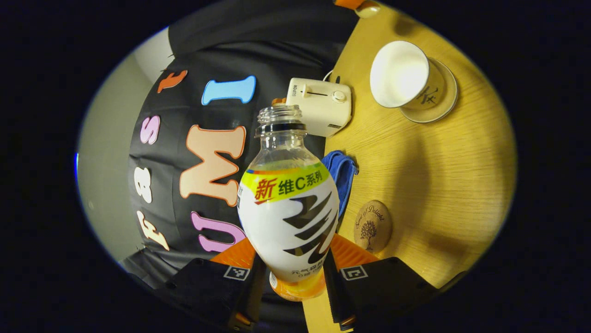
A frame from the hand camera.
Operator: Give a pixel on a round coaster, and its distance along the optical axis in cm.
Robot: (372, 225), 17.3cm
